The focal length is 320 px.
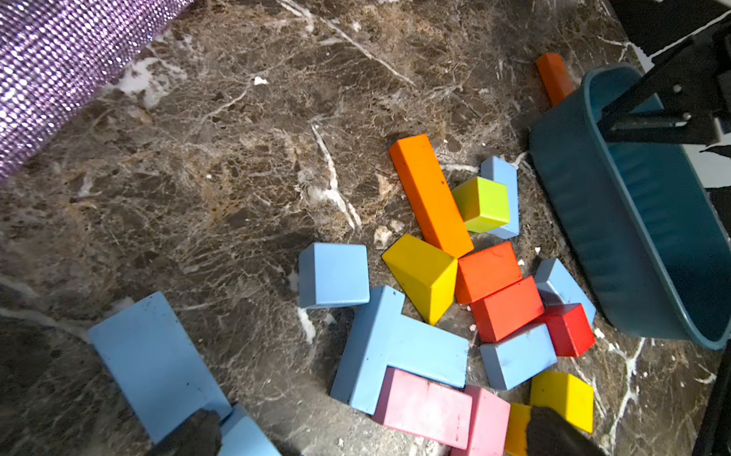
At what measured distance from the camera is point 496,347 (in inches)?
8.46

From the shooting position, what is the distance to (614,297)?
0.28m

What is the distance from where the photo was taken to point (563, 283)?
0.873 feet

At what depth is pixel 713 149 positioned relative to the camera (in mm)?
550

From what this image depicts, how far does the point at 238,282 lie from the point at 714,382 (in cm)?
54.7

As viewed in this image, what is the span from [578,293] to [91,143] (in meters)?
0.35

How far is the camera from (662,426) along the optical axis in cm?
30.3

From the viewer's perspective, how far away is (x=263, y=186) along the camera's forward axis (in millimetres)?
187

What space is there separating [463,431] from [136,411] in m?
0.17

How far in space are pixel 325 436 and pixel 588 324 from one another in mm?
213

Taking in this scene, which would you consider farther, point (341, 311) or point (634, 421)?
point (634, 421)

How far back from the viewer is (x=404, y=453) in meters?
0.18

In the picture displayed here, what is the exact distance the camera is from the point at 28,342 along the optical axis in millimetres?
126

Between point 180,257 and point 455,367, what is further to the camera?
point 455,367

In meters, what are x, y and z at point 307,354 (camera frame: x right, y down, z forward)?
(-0.032, 0.065, 0.173)

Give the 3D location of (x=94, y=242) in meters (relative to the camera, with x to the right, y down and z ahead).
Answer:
(-0.122, 0.006, 0.145)

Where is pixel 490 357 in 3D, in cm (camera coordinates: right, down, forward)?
(8.7, 8.4, 21.8)

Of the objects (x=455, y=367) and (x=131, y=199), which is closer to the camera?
(x=131, y=199)

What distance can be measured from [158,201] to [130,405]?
0.09 m

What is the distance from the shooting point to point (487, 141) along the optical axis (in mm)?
294

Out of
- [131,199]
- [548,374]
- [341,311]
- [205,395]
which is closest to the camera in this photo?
[205,395]

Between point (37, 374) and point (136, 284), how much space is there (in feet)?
0.15

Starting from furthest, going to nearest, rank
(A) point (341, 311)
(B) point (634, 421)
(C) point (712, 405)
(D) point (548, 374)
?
(C) point (712, 405), (B) point (634, 421), (D) point (548, 374), (A) point (341, 311)
